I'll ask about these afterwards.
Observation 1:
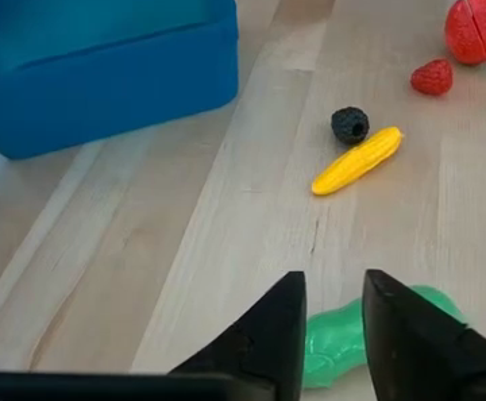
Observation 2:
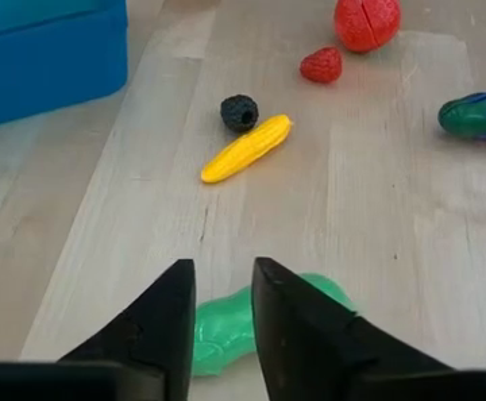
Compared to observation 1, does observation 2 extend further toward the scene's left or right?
right
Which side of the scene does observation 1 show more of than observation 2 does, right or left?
left
